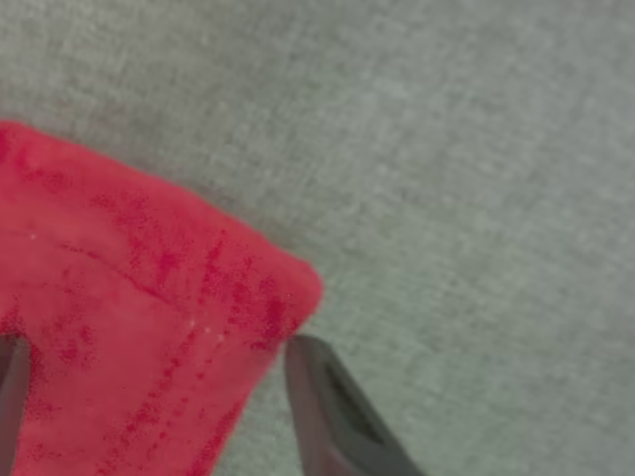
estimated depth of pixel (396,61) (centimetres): 11.0
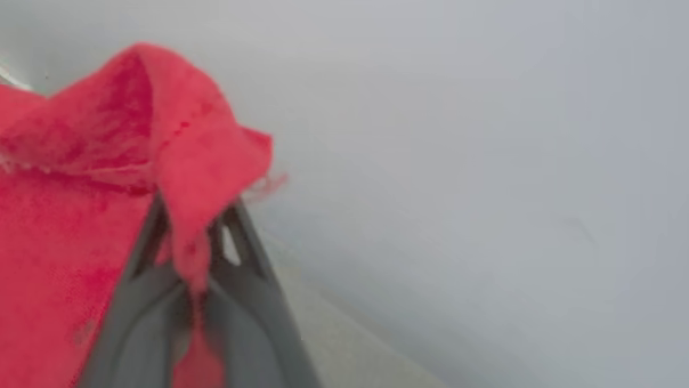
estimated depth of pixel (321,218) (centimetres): 55.2
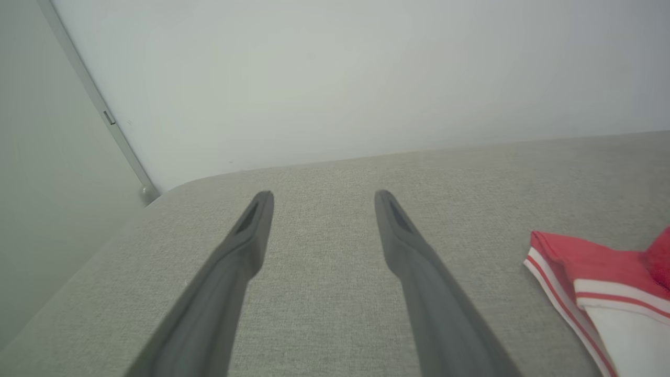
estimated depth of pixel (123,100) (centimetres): 63.6
